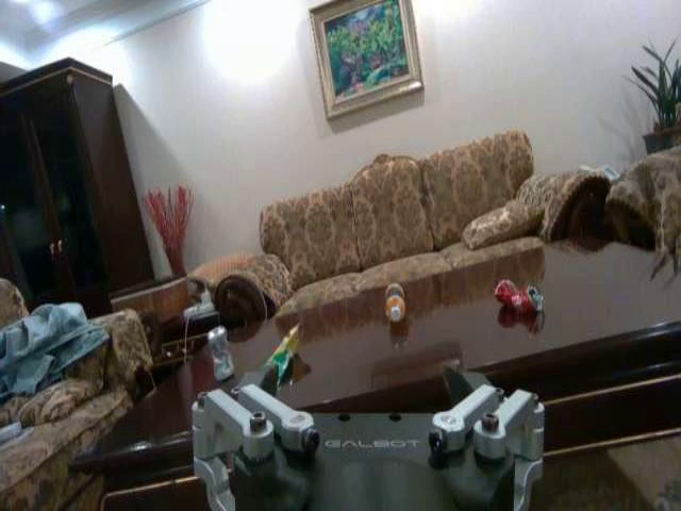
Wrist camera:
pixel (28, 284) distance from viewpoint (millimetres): 2896
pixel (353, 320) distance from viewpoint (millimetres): 1251
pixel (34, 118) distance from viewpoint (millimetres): 2723
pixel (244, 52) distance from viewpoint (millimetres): 2890
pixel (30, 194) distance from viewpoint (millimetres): 2803
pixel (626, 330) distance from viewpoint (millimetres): 733
